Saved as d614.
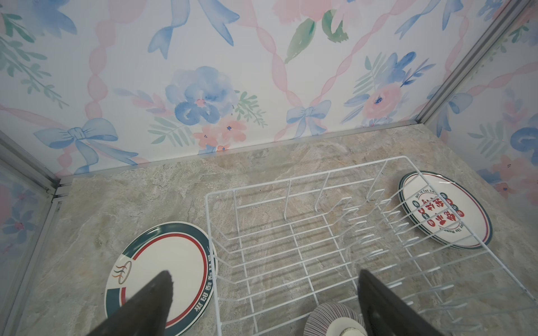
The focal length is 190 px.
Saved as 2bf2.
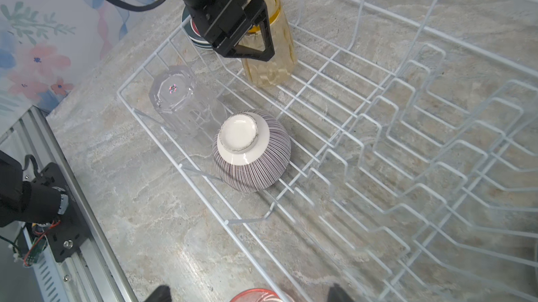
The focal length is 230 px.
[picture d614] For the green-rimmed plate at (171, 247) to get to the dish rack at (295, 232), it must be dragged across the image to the right.
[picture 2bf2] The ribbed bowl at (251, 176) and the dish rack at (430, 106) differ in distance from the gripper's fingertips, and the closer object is the ribbed bowl.
